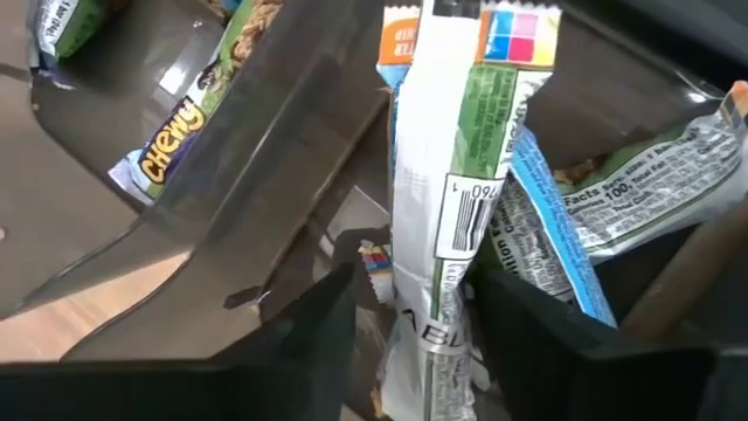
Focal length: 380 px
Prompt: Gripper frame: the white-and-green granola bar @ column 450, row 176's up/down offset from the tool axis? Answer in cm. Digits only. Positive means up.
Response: 3.2

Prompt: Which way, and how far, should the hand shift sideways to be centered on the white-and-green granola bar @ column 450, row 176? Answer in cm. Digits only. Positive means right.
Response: 0.6

